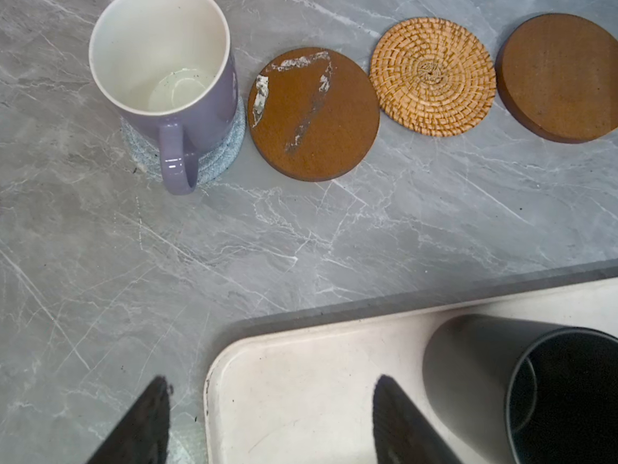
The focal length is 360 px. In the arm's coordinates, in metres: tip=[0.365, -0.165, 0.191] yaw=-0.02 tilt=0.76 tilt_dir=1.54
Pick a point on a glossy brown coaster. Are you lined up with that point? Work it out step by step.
Glossy brown coaster: at (314, 116)
Where the gripper would land, going straight down: (273, 341)
Gap right in the picture ≈ 0.034 m
Gap up in the picture ≈ 0.163 m
Picture right, in the arm's axes = (cos(yaw), sin(yaw)) = (cos(-0.02), sin(-0.02)) = (1.000, -0.020)
Picture up, in the arm's axes = (-sin(yaw), cos(yaw)) = (0.020, 1.000)
Move = gap right × picture right + gap up × picture up = 0.034 × (1.000, -0.020) + 0.163 × (0.020, 1.000) = (0.037, 0.162) m
Target = tip + move = (0.365, -0.165) + (0.037, 0.162) = (0.402, -0.003) m
Length of the move = √(0.037² + 0.162²) = 0.166 m
Lined up (within 0.02 m)? 0.166 ≥ 0.02, so no
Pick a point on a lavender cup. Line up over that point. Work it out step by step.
Lavender cup: at (161, 63)
Where the gripper would land, going straight down: (273, 341)
Gap right in the picture ≈ -0.088 m
Gap up in the picture ≈ 0.196 m
Picture right, in the arm's axes = (cos(yaw), sin(yaw)) = (cos(-0.02), sin(-0.02)) = (1.000, -0.020)
Picture up, in the arm's axes = (-sin(yaw), cos(yaw)) = (0.020, 1.000)
Move = gap right × picture right + gap up × picture up = -0.088 × (1.000, -0.020) + 0.196 × (0.020, 1.000) = (-0.084, 0.198) m
Target = tip + move = (0.365, -0.165) + (-0.084, 0.198) = (0.281, 0.033) m
Length of the move = √((-0.084)² + 0.198²) = 0.215 m
Already lined up (within 0.02 m)? 0.215 ≥ 0.02, so no
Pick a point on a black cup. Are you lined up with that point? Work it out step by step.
Black cup: at (594, 424)
Where the gripper would land, going straight down: (273, 341)
Gap right in the picture ≈ 0.183 m
Gap up in the picture ≈ -0.038 m
Picture right, in the arm's axes = (cos(yaw), sin(yaw)) = (cos(-0.02), sin(-0.02)) = (1.000, -0.020)
Picture up, in the arm's axes = (-sin(yaw), cos(yaw)) = (0.020, 1.000)
Move = gap right × picture right + gap up × picture up = 0.183 × (1.000, -0.020) + (-0.038) × (0.020, 1.000) = (0.182, -0.042) m
Target = tip + move = (0.365, -0.165) + (0.182, -0.042) = (0.547, -0.207) m
Length of the move = √(0.182² + (-0.042)²) = 0.187 m
Lined up (within 0.02 m)? 0.187 ≥ 0.02, so no
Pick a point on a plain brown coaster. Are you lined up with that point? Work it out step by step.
Plain brown coaster: at (566, 77)
Where the gripper would land, going straight down: (273, 341)
Gap right in the picture ≈ 0.245 m
Gap up in the picture ≈ 0.193 m
Picture right, in the arm's axes = (cos(yaw), sin(yaw)) = (cos(-0.02), sin(-0.02)) = (1.000, -0.020)
Picture up, in the arm's axes = (-sin(yaw), cos(yaw)) = (0.020, 1.000)
Move = gap right × picture right + gap up × picture up = 0.245 × (1.000, -0.020) + 0.193 × (0.020, 1.000) = (0.249, 0.188) m
Target = tip + move = (0.365, -0.165) + (0.249, 0.188) = (0.614, 0.023) m
Length of the move = √(0.249² + 0.188²) = 0.312 m
Lined up (within 0.02 m)? 0.312 ≥ 0.02, so no
